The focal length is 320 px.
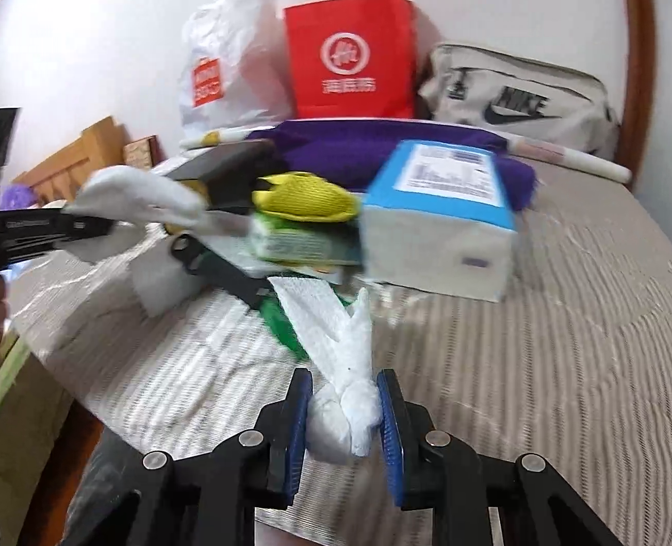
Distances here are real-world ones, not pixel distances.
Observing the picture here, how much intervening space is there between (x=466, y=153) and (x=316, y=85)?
417 mm

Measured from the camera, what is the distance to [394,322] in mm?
185

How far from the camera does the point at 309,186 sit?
0.597ft

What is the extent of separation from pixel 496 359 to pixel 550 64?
54.0 cm

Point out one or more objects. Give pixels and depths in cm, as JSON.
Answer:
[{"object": "striped bed", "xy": [570, 308], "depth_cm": 17.7}, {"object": "blue box", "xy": [441, 215], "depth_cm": 16.4}]

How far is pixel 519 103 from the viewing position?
40.5 cm

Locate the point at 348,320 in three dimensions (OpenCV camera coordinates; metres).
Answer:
(0.006, 0.021, 0.141)

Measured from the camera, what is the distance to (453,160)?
23.1 centimetres

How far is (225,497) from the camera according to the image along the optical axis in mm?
51

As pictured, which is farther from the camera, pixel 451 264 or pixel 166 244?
pixel 166 244

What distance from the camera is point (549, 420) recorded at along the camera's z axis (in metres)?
0.12

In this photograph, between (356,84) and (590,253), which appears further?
(356,84)

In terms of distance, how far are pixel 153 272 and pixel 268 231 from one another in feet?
0.31

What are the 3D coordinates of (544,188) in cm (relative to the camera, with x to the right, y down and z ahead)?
(26.5, -11.3, 33.4)

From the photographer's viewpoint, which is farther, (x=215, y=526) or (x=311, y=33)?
(x=311, y=33)

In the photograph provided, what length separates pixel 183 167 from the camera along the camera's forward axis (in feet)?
0.92

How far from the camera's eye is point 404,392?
0.488ft

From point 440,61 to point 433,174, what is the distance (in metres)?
0.41
